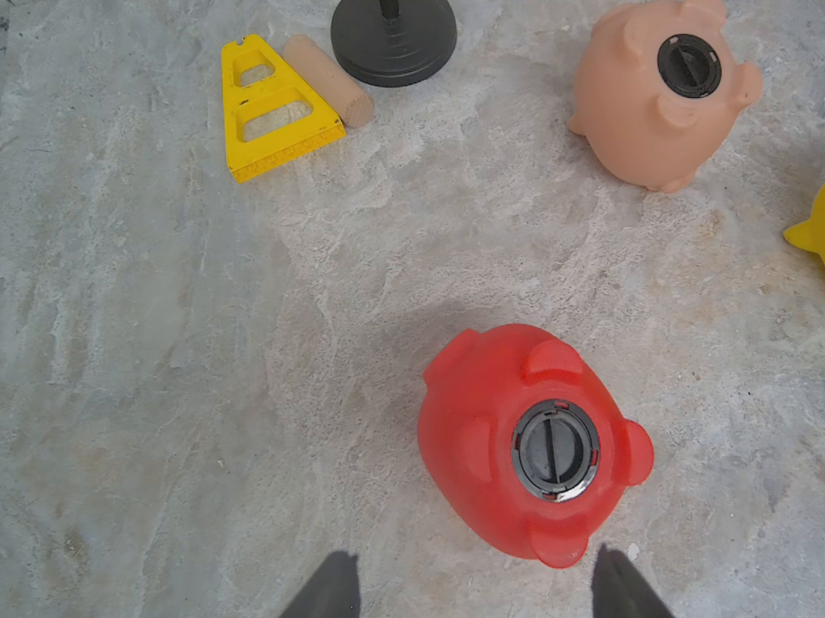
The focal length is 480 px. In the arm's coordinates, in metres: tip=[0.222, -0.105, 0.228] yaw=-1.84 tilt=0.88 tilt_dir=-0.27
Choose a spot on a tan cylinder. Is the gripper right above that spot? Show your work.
Tan cylinder: pixel (327, 81)
Spot straight below the gripper: (475, 535)
Offset right in the picture ≈ -0.120 m
Offset up in the picture ≈ 0.312 m
Picture right, in the arm's axes = (cos(yaw), sin(yaw)) = (cos(-1.84), sin(-1.84)) = (-0.266, -0.964)
Picture up, in the arm's axes = (-sin(yaw), cos(yaw)) = (0.964, -0.266)
Move = offset right × picture right + offset up × picture up = -0.120 × (-0.266, -0.964) + 0.312 × (0.964, -0.266) = (0.333, 0.033) m
Goal = tip + move = (0.222, -0.105) + (0.333, 0.033) = (0.555, -0.072) m
Distance to move = √(0.333² + 0.033²) = 0.335 m
Lined up (within 0.02 m)? 0.335 ≥ 0.02, so no
